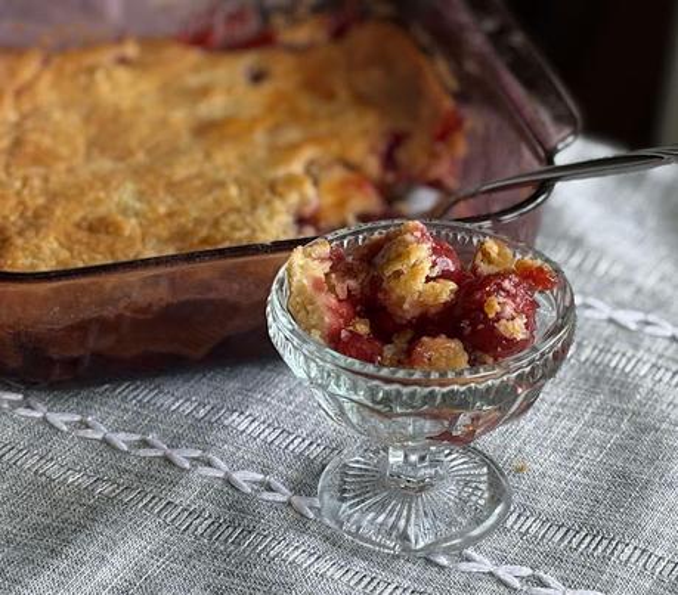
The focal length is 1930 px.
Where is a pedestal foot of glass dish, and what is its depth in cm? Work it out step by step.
Position in the image: (414, 498)
Edges: (319, 496), (510, 498)
Size in the image = sqrt((510 - 319)^2 + (498 - 496)^2) = 191 px
True size: about 6.2 cm
Distance from the camera = focal length * true size / size in the image = 1930 * 6.2 / 191 = 62.6 cm
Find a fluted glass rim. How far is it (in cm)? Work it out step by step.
Position in the image: (427, 375)
Edges: (268, 316), (575, 319)
Size in the image = sqrt((575 - 268)^2 + (319 - 316)^2) = 307 px
True size: about 9.3 cm
Distance from the camera = focal length * true size / size in the image = 1930 * 9.3 / 307 = 58.5 cm
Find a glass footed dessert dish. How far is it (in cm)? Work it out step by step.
Position in the image: (418, 371)
Edges: (412, 554), (427, 223)
Size in the image = sqrt((427 - 412)^2 + (554 - 223)^2) = 331 px
True size: about 10.2 cm
Distance from the camera = focal length * true size / size in the image = 1930 * 10.2 / 331 = 59.5 cm
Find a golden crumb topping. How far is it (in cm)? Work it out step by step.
Position in the image: (411, 275)
Edges: (398, 229), (421, 313)
Size in the image = sqrt((421 - 398)^2 + (313 - 229)^2) = 87 px
True size: about 2.7 cm
Distance from the camera = focal length * true size / size in the image = 1930 * 2.7 / 87 = 59.9 cm
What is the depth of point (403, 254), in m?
0.591
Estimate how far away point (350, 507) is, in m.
0.624
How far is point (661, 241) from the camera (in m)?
0.805
